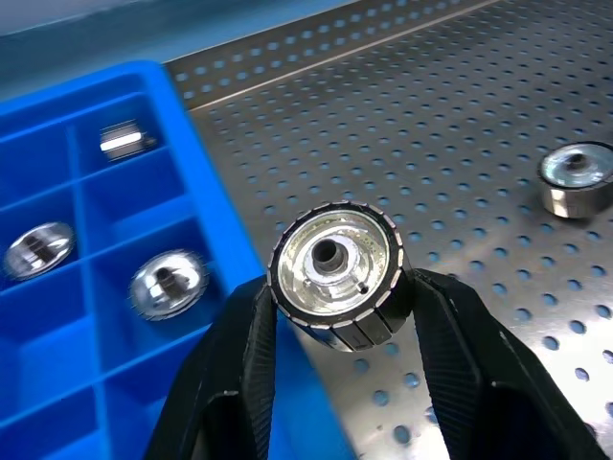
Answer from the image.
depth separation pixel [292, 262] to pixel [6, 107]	90 millimeters
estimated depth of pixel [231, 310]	82 millimeters
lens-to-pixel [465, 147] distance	254 millimeters
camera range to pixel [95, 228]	181 millimeters
